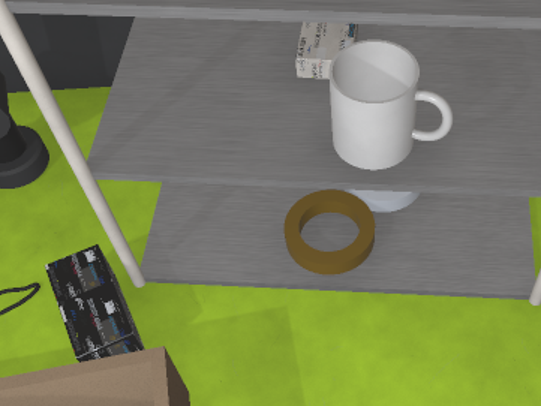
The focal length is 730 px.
Q1. What's the depth of point x=42, y=366 in this frame?
A1. About 86.7 centimeters

Q2. Okay, the box at x=321, y=47 versus the mug at x=379, y=122: which one's closer to the camera?
A2. The mug

Q3. For the log: distance between point x=369, y=6 and the box at x=321, y=47?
A3. About 24.1 centimeters

